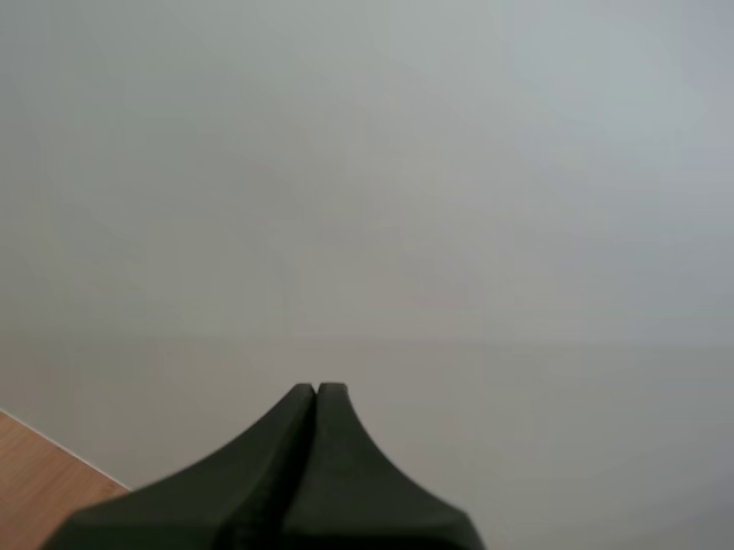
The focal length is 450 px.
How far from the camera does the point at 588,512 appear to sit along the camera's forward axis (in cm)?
39.6

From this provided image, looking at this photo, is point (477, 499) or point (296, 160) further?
point (477, 499)

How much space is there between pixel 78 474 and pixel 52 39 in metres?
0.42

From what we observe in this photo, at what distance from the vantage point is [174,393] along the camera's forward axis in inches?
16.73

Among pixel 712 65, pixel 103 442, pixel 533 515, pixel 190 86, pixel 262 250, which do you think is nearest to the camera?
pixel 712 65

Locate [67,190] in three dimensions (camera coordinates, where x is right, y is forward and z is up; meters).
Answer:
(-0.246, 0.358, 0.072)

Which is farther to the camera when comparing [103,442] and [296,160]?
[103,442]

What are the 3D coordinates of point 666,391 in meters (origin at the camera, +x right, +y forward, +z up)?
(0.228, 0.338, -0.086)

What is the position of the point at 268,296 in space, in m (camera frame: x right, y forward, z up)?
(-0.083, 0.365, -0.014)

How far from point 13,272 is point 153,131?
210 millimetres

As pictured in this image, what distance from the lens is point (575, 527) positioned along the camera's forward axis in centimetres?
40.5

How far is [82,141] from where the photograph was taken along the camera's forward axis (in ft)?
1.11

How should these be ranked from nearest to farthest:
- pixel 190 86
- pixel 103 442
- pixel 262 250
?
pixel 190 86, pixel 262 250, pixel 103 442

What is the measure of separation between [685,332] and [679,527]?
0.642 ft

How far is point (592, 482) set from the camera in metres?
0.38

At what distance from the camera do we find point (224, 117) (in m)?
0.31

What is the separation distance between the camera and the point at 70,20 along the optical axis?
303mm

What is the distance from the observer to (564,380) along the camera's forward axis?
1.146 ft

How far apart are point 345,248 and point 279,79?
12.5cm

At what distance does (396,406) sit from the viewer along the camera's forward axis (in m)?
0.39

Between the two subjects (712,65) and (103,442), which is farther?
(103,442)

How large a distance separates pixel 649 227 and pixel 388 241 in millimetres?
176

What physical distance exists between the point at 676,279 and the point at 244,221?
31.2 cm
